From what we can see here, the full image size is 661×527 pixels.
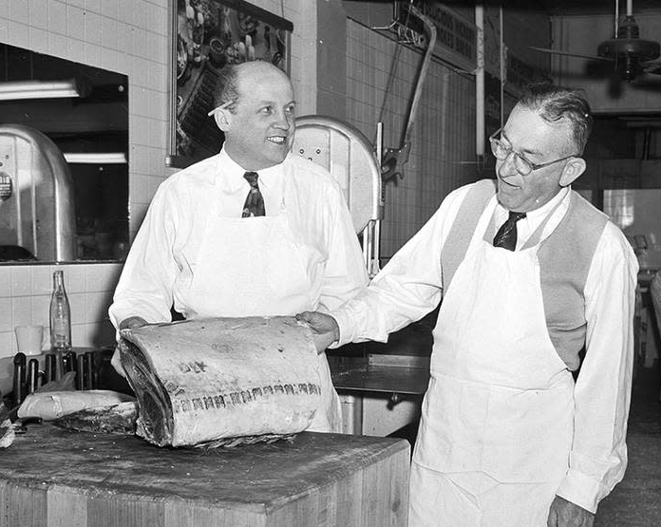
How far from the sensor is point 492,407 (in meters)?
2.45

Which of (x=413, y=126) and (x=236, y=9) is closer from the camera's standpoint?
(x=236, y=9)

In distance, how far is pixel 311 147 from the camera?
4997mm

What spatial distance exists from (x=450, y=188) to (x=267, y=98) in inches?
270

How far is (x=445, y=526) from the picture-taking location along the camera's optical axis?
2495mm

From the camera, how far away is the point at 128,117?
504cm

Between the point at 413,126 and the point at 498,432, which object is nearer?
the point at 498,432

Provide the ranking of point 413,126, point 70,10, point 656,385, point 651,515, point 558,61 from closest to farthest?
point 70,10 → point 651,515 → point 413,126 → point 656,385 → point 558,61

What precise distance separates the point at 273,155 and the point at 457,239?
58cm

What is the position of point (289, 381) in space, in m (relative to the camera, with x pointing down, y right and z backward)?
(0.23, -0.08, -2.12)

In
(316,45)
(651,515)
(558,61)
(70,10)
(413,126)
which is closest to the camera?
(70,10)

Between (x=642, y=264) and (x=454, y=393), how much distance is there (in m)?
10.5

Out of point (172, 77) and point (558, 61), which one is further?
point (558, 61)

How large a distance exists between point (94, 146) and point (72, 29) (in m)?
0.49

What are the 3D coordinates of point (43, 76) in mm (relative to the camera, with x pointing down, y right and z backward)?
(-748, -1150, -4429)

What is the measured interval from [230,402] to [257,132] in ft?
3.30

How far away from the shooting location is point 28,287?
14.5ft

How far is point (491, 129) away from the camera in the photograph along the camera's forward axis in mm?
10513

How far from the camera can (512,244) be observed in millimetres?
2471

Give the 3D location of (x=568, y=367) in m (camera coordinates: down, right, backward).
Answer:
(0.24, 0.55, -2.51)

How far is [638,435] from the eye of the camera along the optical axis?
24.7 feet

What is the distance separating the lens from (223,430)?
2.03m

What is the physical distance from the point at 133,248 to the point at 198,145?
2732mm
